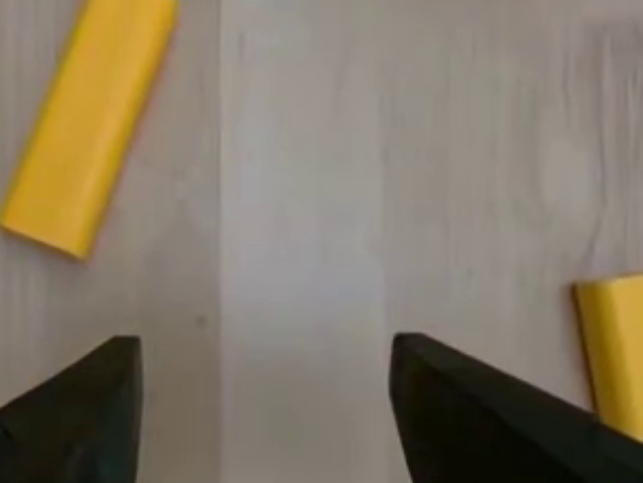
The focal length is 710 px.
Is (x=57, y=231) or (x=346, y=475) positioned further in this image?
(x=346, y=475)

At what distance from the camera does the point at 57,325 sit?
7.13 inches

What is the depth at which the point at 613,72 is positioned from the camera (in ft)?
0.743

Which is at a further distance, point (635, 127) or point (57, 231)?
point (635, 127)

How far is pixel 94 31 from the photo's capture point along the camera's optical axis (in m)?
0.178

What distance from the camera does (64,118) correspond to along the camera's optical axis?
17.4 centimetres

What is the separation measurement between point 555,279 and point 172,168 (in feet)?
0.373

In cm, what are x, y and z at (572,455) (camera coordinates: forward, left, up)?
(7.4, -2.4, -2.1)

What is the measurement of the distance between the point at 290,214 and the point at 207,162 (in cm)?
2.8

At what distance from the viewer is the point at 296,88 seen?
0.204 metres

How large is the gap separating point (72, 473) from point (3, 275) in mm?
132

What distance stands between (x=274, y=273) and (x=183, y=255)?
1.02 inches

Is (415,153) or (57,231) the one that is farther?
(415,153)

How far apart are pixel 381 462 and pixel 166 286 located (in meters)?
0.076

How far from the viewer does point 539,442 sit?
75mm

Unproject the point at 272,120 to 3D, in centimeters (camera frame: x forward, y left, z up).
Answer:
(20.2, 1.5, 3.4)

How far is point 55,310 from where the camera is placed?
0.596 ft

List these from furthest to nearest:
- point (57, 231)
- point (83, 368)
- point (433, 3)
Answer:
point (433, 3) → point (57, 231) → point (83, 368)

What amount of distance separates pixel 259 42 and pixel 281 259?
64 millimetres

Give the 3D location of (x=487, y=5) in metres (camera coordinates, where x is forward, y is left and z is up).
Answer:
(0.221, -0.048, 0.071)

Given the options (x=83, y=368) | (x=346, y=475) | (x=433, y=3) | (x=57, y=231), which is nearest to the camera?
(x=83, y=368)

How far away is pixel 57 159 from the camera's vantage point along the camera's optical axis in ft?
0.566

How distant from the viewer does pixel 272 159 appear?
20.0cm
